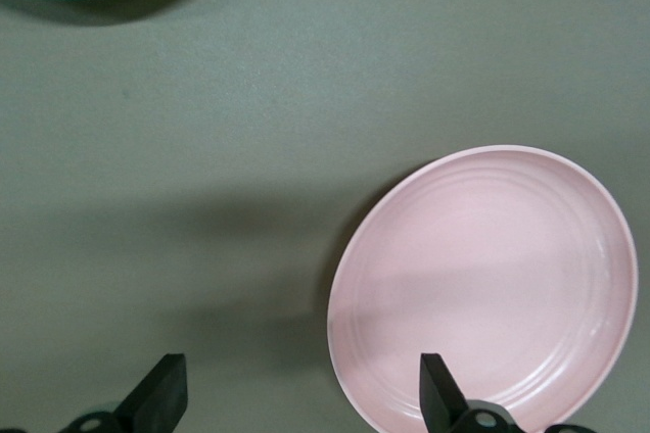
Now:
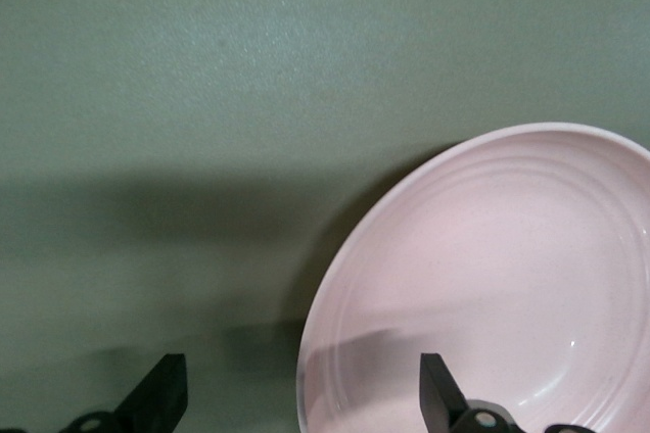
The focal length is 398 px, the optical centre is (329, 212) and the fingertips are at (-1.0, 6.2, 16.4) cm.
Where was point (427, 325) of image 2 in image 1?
[422, 292]
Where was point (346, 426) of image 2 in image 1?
[367, 367]
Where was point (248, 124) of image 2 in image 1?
[291, 152]
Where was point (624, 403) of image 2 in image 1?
[577, 353]
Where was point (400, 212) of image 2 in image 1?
[395, 210]
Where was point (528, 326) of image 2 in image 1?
[499, 293]
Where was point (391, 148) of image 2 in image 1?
[389, 165]
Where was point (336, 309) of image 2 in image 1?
[353, 279]
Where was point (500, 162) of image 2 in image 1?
[469, 172]
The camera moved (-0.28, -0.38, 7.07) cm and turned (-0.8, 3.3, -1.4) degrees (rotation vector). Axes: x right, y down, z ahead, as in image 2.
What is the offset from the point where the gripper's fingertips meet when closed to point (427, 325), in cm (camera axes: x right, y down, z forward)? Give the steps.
Match in image 1: (422, 292)
Lens distortion: small
With the camera's turn undone = (422, 292) rotated by (0.8, -3.3, 1.4) degrees = (396, 287)
Disparity in y = 287 - 325 = -38 px
Pixels from centre = 287 - 212 = 75 px
Depth = (focal length × move down - pixels from centre × move ahead) / disparity = (398 × (-0.38) - 75 × 7.07) / (-38) = (-151.24 - 530.25) / (-38) = -681.49 / (-38) = 17.9 cm
Right of the camera = (x - centre x) × depth / focal length = (427 - 329) × 17.9 / 398 = 4.4 cm
Down from the camera = (y - centre y) × depth / focal length = (325 - 212) × 17.9 / 398 = 5.1 cm
From the fingertips = (right, down, depth) - fingertips = (4.4, 5.1, 17.9) - (-1.0, 6.2, 16.4) = (5.4, -1.1, 1.5) cm
If I closed now, would that point be between the fingertips? no
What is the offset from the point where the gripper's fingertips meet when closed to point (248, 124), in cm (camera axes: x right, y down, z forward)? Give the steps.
Match in image 1: (291, 152)
Lens distortion: small
With the camera's turn undone = (291, 152) rotated by (0.8, -3.3, 1.4) degrees = (269, 145)
Disparity in x = 269 - 248 = 21 px
Pixels from centre = 269 - 329 = -60 px
Depth = (focal length × move right - pixels from centre × move ahead) / disparity = (398 × (-0.28) - (-60) × 7.07) / 21 = (-111.44 - (-424.2)) / 21 = 312.76 / 21 = 14.9 cm
Right of the camera = (x - centre x) × depth / focal length = (248 - 329) × 14.9 / 398 = -3.0 cm
Down from the camera = (y - centre y) × depth / focal length = (124 - 212) × 14.9 / 398 = -3.3 cm
From the fingertips = (right, down, depth) - fingertips = (-3.0, -3.3, 14.9) - (-1.0, 6.2, 16.4) = (-2.0, -9.5, -1.5) cm
If I closed now, would that point be between the fingertips? no
